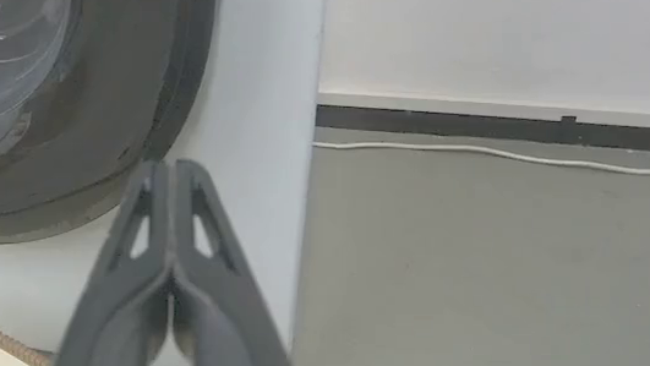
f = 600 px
### Identify the one closer to the camera: point x=288, y=91 or point x=632, y=231.
Point x=288, y=91

### Estimate how far from the lens point x=634, y=344 is.
About 77.0 cm

### Quick one: depth of point x=37, y=59?
About 40.7 cm

### How far is point x=291, y=149 from me, looking through this camera?
About 43.4 cm

### What is the depth value of point x=533, y=252?
About 87.2 cm

### Point x=634, y=344 to point x=533, y=252, how far?
About 15.2 cm

### Can you measure point x=632, y=231 to point x=288, y=91?
About 67.6 cm

